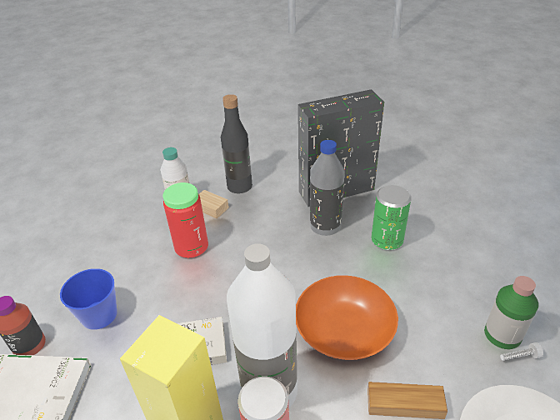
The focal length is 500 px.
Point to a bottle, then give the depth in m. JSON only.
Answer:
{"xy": [512, 313], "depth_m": 0.776}

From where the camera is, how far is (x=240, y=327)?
2.053 feet

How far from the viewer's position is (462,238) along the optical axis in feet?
3.38

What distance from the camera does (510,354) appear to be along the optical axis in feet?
2.64

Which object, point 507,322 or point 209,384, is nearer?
point 209,384

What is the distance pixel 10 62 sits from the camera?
1756mm

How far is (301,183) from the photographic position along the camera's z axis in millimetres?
1127

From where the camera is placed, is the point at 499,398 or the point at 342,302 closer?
the point at 499,398

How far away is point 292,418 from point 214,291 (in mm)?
288

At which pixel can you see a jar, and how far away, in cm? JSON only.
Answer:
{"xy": [185, 219], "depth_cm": 94.1}

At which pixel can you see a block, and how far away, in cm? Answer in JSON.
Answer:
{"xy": [212, 204], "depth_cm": 110.1}

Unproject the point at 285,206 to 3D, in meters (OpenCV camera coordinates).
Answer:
(0.013, -0.009, 1.126)

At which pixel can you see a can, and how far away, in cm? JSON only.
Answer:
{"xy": [390, 217], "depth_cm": 94.9}

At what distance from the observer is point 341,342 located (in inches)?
33.37

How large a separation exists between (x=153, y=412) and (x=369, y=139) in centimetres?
67.5

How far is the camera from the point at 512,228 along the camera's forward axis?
3.433 feet

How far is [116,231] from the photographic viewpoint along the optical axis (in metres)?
1.08

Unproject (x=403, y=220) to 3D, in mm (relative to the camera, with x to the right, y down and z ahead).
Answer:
(239, 20, 961)

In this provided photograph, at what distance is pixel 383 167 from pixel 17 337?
0.85 m

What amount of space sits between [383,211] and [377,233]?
2.59 inches
